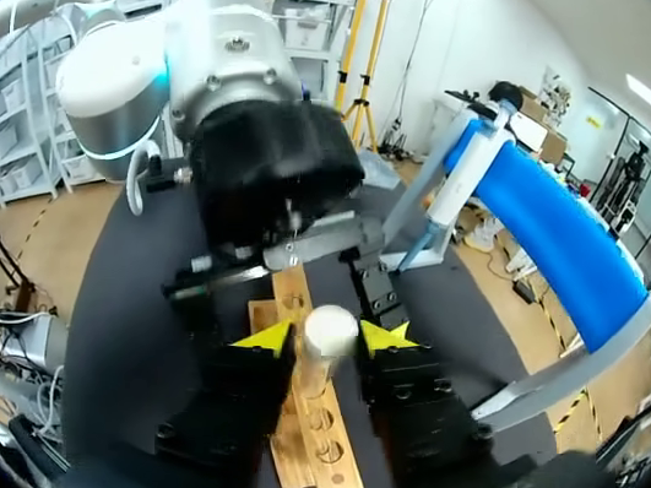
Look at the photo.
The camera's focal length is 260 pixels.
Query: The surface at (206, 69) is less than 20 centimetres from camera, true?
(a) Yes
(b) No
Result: a
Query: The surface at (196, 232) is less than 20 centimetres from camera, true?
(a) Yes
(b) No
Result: b
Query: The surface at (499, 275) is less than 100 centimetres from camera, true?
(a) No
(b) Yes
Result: a
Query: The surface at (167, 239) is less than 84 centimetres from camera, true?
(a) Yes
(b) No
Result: a
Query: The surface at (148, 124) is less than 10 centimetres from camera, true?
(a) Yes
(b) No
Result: b
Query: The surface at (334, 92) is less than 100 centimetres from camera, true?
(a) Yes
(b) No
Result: b
